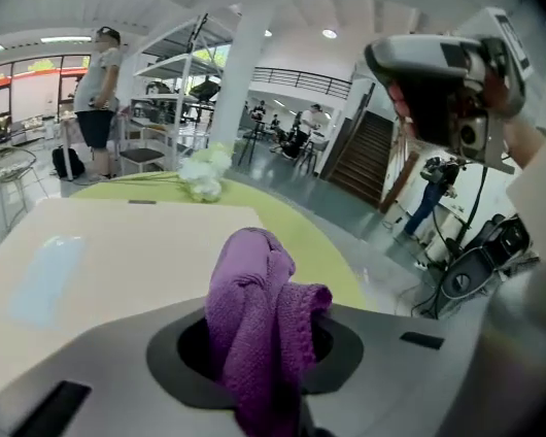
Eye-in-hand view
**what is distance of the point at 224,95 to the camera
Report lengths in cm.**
approx. 136.3 cm

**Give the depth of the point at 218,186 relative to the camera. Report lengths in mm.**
approx. 301 mm

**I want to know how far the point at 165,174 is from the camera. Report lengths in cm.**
approx. 35.0 cm

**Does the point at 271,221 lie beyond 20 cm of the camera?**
yes

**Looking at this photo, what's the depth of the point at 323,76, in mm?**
approx. 5265 mm

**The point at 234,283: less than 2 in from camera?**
no

